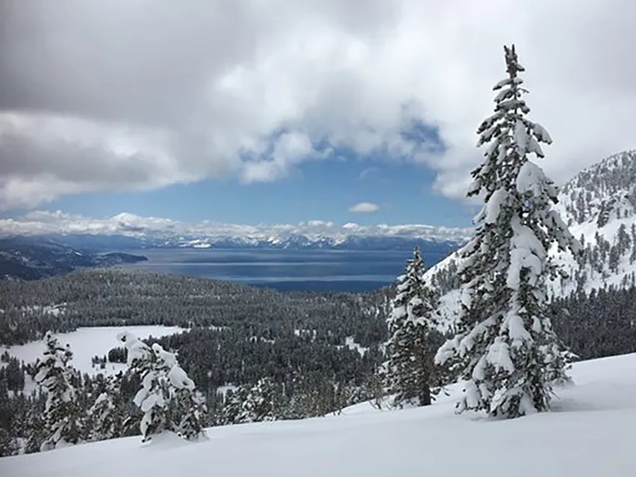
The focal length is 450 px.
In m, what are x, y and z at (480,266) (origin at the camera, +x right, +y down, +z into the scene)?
(4.43, 0.76, 11.87)

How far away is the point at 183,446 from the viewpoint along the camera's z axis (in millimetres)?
11248

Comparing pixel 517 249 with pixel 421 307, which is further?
pixel 421 307

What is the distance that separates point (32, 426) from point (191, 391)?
96.5ft

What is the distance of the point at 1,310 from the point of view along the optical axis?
26485mm

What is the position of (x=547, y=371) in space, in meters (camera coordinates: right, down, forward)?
(6.09, 3.53, 11.45)

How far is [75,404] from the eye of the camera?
26713 mm

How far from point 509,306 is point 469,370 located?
2138mm

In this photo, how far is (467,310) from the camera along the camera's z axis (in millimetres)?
11827

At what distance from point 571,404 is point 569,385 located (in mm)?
6272

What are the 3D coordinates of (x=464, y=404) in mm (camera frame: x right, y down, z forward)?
(3875, 4391, 11584)

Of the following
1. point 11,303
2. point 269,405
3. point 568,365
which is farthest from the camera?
point 269,405

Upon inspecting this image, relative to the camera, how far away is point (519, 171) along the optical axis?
438 inches

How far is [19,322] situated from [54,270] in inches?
1441

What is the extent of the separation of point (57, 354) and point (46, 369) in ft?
3.07

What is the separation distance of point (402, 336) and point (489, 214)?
634 inches

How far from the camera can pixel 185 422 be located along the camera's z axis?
12.9 meters

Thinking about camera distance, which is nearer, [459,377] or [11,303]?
[459,377]

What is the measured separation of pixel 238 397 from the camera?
255 ft

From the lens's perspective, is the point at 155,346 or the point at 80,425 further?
the point at 80,425

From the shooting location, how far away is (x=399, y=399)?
27035mm

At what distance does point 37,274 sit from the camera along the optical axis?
99.1 ft

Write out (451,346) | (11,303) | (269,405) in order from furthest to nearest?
(269,405)
(11,303)
(451,346)
